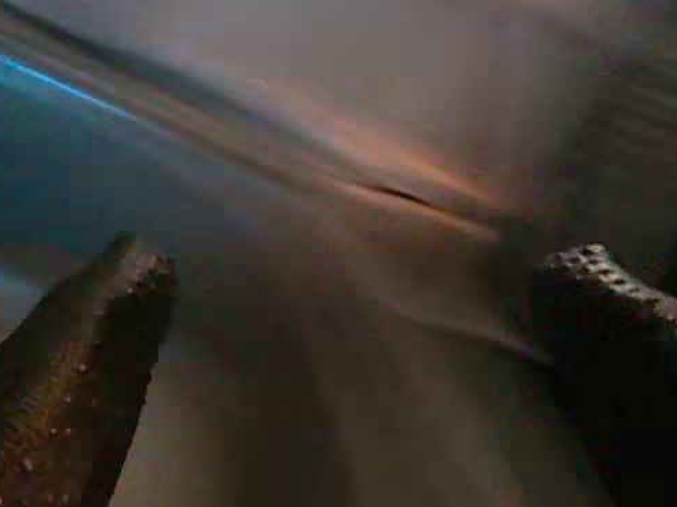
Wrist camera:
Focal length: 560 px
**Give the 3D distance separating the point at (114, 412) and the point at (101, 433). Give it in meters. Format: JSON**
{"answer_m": 0.004}

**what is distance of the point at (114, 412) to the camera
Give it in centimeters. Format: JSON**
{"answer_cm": 7.2}

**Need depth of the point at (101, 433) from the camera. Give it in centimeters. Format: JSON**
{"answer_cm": 6.9}

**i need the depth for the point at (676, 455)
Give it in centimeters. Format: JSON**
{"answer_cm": 6.9}

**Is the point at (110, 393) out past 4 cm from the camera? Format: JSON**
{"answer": true}

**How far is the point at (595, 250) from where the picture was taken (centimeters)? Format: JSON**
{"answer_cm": 8.7}

